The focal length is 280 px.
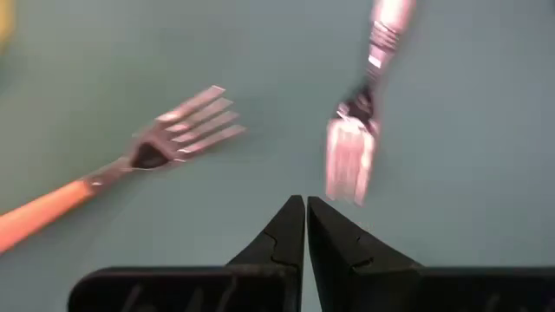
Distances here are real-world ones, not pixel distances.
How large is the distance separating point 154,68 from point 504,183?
0.659 ft

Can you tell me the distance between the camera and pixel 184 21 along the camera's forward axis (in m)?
0.13

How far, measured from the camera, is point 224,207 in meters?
0.16

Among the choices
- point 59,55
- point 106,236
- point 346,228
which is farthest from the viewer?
point 106,236

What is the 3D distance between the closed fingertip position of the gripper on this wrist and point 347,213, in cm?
6.2

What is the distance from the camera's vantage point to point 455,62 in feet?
0.46

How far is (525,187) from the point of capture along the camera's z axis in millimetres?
160

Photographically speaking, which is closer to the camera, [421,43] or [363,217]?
[421,43]

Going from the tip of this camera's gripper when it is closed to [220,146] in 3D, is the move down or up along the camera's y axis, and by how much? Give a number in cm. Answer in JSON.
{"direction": "up", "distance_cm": 2.6}

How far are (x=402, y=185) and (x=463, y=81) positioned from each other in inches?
2.44

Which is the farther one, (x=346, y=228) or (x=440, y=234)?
(x=440, y=234)

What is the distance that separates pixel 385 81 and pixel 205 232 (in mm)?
129

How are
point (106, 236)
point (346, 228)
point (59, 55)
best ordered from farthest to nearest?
1. point (106, 236)
2. point (59, 55)
3. point (346, 228)

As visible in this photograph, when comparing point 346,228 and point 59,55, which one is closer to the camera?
point 346,228

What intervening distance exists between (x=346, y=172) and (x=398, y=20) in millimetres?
80

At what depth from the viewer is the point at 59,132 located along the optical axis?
0.15 metres

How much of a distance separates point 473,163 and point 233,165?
0.13m

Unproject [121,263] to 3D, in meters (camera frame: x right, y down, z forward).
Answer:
(-0.094, 0.062, 0.165)

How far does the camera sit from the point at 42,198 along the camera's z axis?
14.7cm

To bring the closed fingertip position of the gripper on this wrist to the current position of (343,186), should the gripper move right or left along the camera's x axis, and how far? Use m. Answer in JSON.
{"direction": "right", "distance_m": 0.025}

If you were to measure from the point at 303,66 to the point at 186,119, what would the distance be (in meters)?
0.07

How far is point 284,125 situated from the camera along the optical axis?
0.15 meters

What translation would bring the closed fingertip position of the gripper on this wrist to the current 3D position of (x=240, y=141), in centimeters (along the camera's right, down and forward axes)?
(-3.1, -2.8, 4.0)

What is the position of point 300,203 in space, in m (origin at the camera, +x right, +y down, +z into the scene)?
(0.007, 0.015, 0.097)

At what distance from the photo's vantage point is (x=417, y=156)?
0.505 ft

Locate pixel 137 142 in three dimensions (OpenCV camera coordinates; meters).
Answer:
(-0.075, -0.008, 0.147)

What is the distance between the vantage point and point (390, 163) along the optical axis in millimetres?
155
